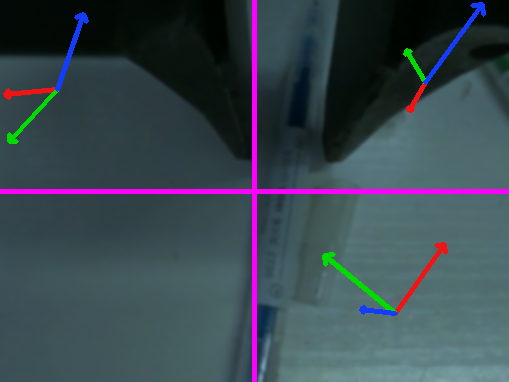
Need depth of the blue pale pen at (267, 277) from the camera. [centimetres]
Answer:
About 13.7cm
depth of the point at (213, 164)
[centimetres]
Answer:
About 14.7cm
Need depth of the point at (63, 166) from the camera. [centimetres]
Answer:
About 14.3cm
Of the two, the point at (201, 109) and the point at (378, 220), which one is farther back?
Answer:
The point at (378, 220)
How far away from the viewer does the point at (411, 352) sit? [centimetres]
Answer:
About 13.5cm
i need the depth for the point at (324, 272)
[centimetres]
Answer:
About 13.9cm
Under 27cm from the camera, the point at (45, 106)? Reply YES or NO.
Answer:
YES
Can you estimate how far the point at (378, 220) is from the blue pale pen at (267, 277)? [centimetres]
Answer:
About 3.5cm
